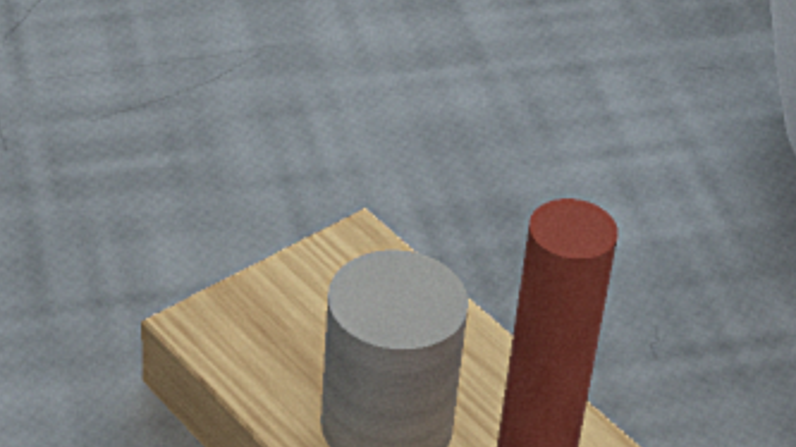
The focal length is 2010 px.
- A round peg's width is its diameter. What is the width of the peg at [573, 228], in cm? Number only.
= 0.9
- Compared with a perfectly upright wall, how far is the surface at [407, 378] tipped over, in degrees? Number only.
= 0
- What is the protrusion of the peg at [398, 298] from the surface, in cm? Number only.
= 2.4
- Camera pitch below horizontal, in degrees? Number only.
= 43
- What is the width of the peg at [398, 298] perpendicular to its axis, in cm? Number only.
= 1.8
